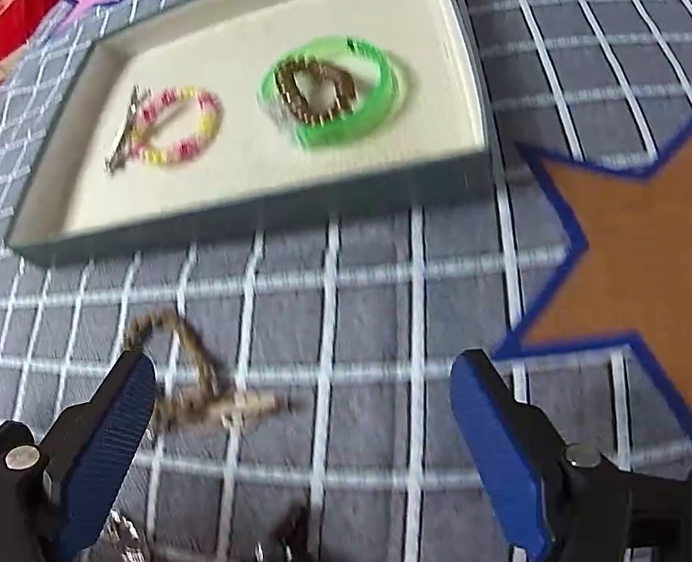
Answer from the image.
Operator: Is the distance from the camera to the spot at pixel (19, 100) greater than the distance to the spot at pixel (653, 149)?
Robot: Yep
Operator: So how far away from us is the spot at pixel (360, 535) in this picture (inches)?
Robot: 6.6 inches
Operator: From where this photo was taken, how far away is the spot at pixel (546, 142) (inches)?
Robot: 8.3 inches
